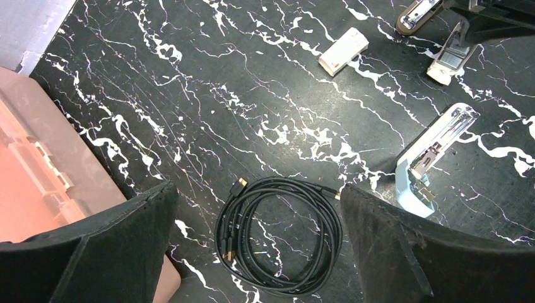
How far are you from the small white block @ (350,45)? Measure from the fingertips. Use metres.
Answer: That's about 0.254 metres.
